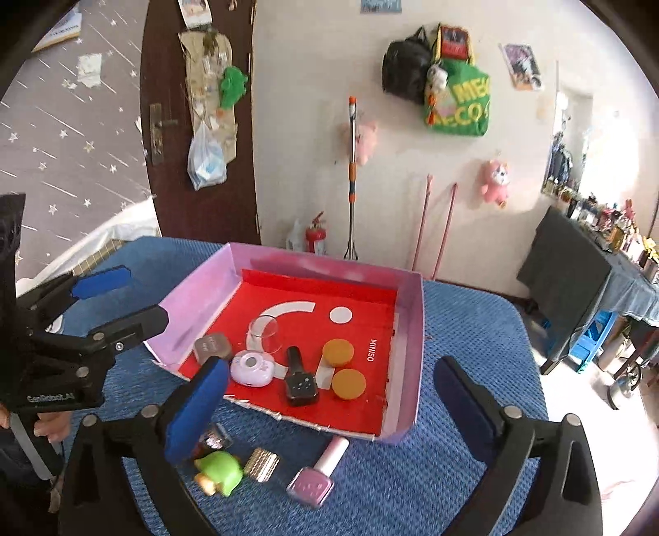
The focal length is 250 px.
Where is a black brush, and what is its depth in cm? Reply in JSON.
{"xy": [300, 377], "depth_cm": 26.3}
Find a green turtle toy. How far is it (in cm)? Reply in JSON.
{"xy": [218, 472], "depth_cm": 16.3}
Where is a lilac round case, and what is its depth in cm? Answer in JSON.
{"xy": [252, 368], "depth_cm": 26.4}
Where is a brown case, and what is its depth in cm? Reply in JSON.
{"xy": [213, 347], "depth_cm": 28.7}
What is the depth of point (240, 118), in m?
1.138
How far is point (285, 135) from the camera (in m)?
1.270
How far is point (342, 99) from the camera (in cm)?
106.5
